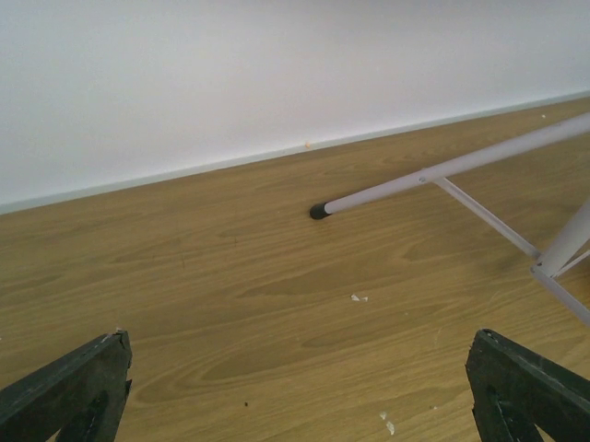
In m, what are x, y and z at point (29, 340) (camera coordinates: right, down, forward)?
(-0.260, 0.114, 0.352)

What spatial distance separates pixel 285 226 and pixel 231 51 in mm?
227

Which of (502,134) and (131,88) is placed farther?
(502,134)

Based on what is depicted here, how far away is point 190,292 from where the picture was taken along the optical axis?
0.388 metres

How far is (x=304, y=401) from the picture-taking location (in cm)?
31.4

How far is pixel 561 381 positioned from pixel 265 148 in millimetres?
533

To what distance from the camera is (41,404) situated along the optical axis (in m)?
0.064

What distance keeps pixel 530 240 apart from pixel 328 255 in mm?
247

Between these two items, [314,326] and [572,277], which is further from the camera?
[572,277]

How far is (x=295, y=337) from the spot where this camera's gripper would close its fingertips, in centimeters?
26.9

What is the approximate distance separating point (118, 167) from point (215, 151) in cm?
13.8

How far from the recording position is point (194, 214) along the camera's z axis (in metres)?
0.467

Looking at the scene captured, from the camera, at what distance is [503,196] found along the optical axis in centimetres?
48.7

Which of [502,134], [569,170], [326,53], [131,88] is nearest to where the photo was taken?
[131,88]

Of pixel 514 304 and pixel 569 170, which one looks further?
pixel 569 170

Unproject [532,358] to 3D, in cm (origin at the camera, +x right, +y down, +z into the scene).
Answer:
(4.9, 2.7, 7.3)

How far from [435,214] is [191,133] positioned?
1.147ft

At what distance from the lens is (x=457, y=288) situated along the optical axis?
389 mm

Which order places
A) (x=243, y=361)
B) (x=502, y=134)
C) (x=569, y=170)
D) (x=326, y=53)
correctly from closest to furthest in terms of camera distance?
(x=243, y=361)
(x=326, y=53)
(x=569, y=170)
(x=502, y=134)

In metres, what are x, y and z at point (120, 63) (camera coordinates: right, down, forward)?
(-0.201, -0.188, 0.417)

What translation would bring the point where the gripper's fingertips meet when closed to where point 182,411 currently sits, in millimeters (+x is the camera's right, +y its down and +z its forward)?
(-97, 126, 214)

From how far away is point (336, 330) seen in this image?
358mm

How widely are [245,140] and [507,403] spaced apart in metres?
0.511

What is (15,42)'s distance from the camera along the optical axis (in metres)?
0.372

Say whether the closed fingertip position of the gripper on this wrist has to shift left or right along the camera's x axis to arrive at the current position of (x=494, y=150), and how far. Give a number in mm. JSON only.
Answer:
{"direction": "right", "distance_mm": 160}

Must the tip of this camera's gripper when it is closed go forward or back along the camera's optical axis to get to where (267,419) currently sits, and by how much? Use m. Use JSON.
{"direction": "forward", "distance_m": 0.209}

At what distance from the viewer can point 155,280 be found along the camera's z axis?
0.398 meters
